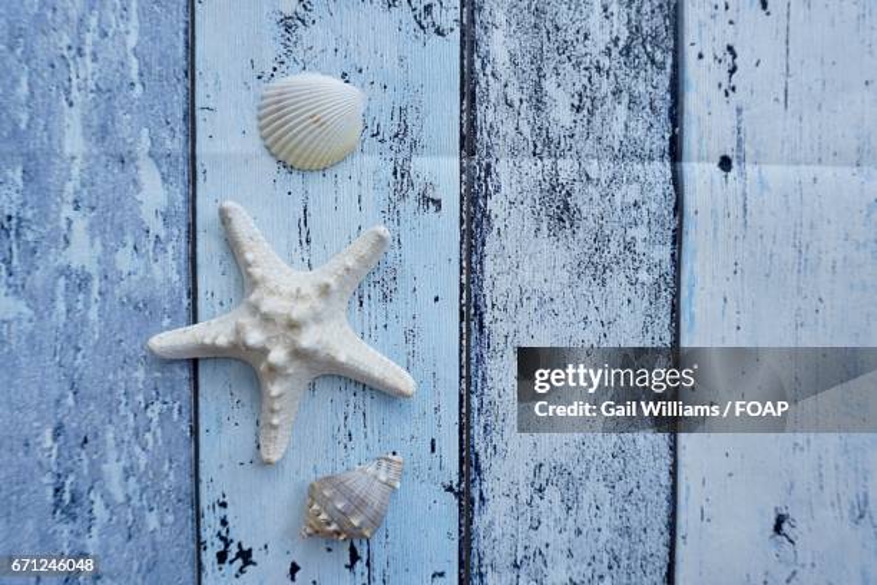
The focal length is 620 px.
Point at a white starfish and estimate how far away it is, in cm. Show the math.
Position in the image: (290, 326)
Edge pixels: (158, 334), (413, 380)
Apparent span = √((413 - 158)² + (380 - 334)²) = 259 px
Actual span ≈ 9.5 cm
Depth = focal length × actual span / apparent span = 620 × 9.5 / 259 = 22.7 cm
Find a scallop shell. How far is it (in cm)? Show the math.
Position in the image: (311, 119)
Edge pixels: (260, 122), (361, 116)
Apparent span = √((361 - 260)² + (122 - 116)²) = 101 px
Actual span ≈ 3.8 cm
Depth = focal length × actual span / apparent span = 620 × 3.8 / 101 = 23.3 cm
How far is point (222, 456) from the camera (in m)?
0.24
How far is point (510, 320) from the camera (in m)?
0.24
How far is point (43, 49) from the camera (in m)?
0.22
